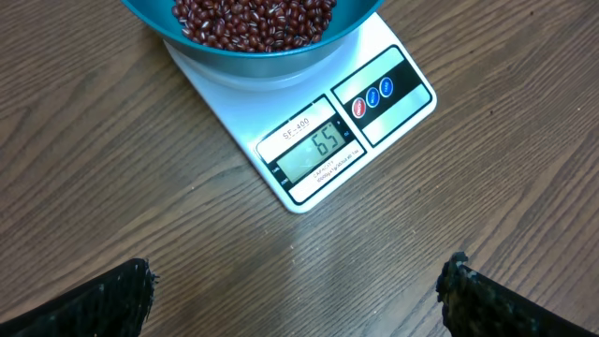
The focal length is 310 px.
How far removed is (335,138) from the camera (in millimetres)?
228

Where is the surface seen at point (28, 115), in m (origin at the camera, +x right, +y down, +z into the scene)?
(-0.205, -0.040, 0.226)

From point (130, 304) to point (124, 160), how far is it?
172mm

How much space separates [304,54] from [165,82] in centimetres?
14.1

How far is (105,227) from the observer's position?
21.9 centimetres

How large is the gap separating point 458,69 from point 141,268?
0.933 feet

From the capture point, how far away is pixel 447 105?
0.262m

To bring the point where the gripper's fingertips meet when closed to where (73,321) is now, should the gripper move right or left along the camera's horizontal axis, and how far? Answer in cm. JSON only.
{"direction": "left", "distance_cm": 4.8}

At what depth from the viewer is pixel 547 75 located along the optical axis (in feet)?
0.909

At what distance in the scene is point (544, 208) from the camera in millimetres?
256

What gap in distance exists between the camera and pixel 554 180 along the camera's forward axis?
0.858ft

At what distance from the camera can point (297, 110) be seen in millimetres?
225

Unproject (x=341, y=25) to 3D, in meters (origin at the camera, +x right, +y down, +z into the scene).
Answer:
(0.027, -0.098, 0.206)

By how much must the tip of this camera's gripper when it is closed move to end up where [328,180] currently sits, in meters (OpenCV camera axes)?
(0.021, -0.026, 0.130)

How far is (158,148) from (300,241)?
5.12 inches

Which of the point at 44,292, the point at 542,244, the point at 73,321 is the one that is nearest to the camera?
the point at 73,321

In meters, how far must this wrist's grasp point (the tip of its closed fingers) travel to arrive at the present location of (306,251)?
0.139

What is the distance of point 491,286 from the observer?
0.075 metres

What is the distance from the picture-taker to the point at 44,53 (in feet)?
0.768

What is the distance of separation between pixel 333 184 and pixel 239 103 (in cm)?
9.1

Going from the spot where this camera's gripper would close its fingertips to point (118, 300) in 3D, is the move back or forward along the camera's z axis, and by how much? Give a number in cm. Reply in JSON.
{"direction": "back", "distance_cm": 1.7}

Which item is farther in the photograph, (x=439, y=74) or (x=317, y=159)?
(x=439, y=74)

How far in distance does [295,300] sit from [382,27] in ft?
0.729

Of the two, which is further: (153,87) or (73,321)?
(153,87)

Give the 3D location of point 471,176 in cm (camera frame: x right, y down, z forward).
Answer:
(14.3, 0.6, 25.4)

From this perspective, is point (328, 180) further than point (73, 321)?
Yes

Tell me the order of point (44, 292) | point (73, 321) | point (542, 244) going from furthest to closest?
point (542, 244)
point (44, 292)
point (73, 321)
